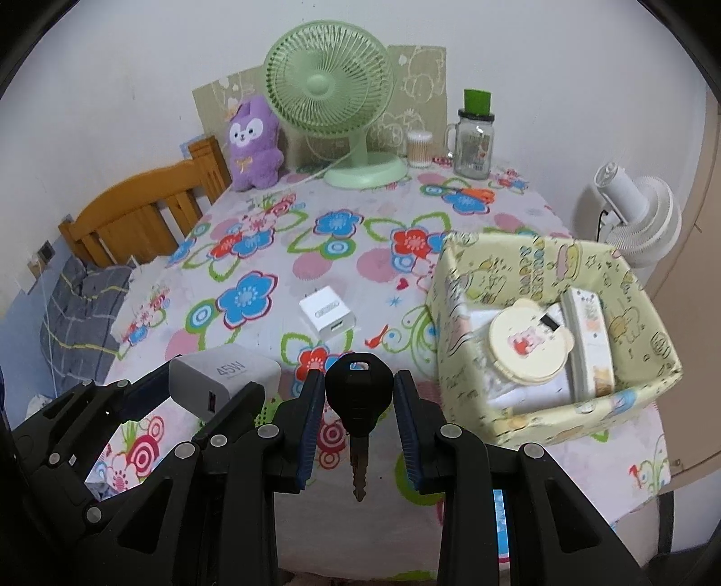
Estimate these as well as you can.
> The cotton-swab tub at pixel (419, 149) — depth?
roughly 507 millimetres
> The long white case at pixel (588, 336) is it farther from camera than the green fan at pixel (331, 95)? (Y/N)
N
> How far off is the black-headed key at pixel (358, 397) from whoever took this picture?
roughly 118 millimetres
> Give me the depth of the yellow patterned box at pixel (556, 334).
roughly 193 millimetres
